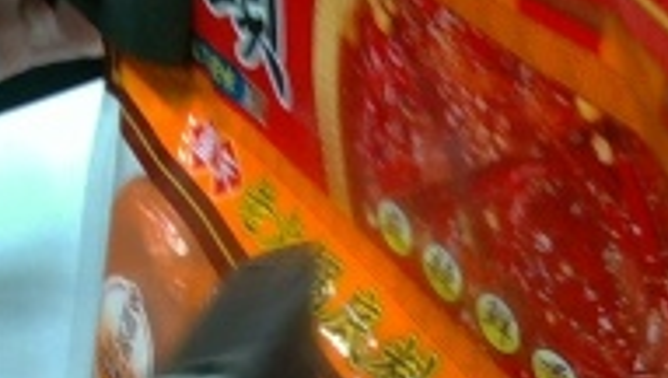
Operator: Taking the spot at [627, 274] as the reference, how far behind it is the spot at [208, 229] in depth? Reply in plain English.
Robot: 7.9 cm behind.
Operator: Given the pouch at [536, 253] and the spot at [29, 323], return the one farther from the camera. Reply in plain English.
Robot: The spot at [29, 323] is the more distant one.
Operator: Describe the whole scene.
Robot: Shiny packaging fills most of the view, with a red area showing what looks like a saucy, seed-flecked food and an orange strip with yellow characters. Dark gripper fingers reach in at the top and bottom. On the left are a pale, flat surface and a brownish-orange item with a whitish, patterned patch.
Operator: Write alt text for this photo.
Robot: A blurry close-up of colorful food packaging with Chinese-style characters, partly covered by dark gripper fingers.
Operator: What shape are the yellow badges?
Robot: The yellow badges are round.
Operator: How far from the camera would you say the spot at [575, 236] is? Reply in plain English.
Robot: Around 8.1 cm.
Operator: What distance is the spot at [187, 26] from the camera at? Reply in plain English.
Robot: Looks like 15.5 cm.
